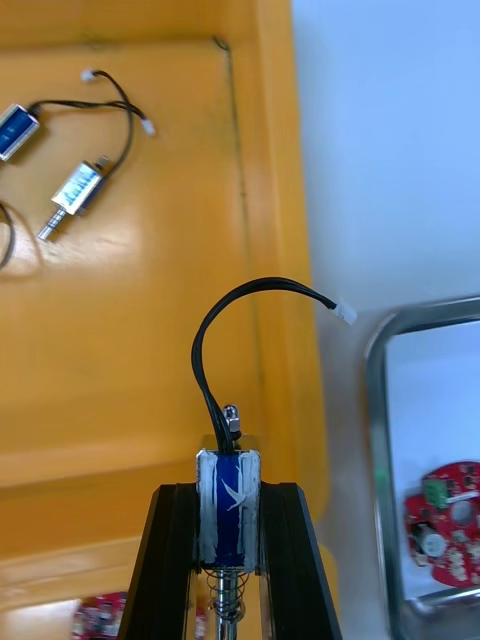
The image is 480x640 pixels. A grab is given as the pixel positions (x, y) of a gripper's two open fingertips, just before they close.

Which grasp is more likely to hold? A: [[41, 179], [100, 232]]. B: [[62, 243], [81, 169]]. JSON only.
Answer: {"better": "A", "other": "finger_hits_object"}

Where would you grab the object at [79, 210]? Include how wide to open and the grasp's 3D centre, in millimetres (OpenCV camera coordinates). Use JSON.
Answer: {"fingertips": [[52, 179], [101, 220]], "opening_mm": 37, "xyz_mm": [-93, -67, 237]}

